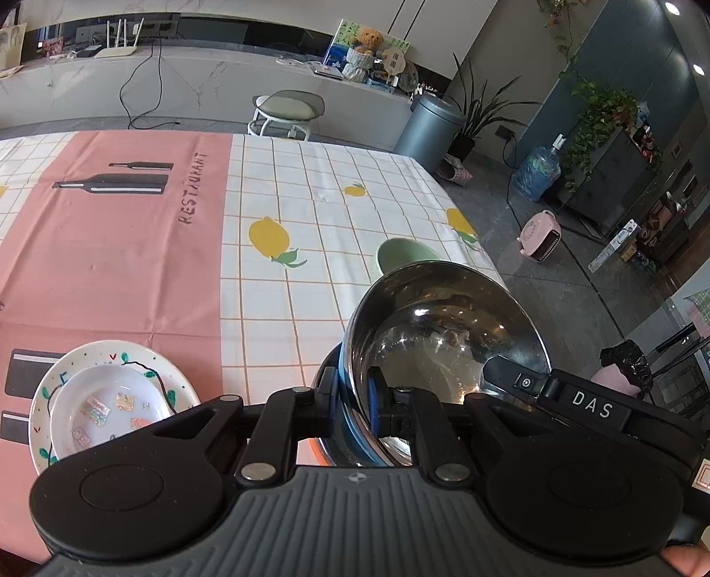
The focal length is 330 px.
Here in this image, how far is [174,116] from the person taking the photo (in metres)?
1.151

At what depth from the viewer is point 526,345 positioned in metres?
0.178

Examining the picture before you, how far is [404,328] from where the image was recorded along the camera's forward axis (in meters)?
0.193

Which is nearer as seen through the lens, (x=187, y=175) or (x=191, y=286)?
(x=191, y=286)

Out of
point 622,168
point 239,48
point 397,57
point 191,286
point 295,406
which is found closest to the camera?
point 295,406

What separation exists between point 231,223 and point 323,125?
1278mm

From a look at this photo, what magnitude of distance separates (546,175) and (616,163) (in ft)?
2.512

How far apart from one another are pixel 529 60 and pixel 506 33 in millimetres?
262

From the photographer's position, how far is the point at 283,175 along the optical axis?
44.3 centimetres

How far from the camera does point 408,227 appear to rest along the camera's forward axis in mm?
470

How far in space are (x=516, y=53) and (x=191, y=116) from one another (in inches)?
72.57

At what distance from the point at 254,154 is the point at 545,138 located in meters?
2.357

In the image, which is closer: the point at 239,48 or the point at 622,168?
the point at 239,48

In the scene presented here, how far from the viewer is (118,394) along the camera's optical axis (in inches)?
7.15

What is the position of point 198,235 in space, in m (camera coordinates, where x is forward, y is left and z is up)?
(0.319, 0.167, 0.065)

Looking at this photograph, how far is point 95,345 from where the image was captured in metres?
0.190

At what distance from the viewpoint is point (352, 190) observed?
1.565 feet

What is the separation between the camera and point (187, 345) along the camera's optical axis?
0.800ft

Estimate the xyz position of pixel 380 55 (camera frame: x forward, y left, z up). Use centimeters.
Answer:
(130.8, -11.8, 118.6)

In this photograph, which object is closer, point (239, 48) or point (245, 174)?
point (245, 174)

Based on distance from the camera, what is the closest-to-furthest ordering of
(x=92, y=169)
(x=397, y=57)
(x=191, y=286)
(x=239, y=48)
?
(x=191, y=286), (x=92, y=169), (x=239, y=48), (x=397, y=57)

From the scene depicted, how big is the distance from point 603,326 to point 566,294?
33.9 cm

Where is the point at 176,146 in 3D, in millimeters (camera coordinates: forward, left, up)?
(401, 265, 223)
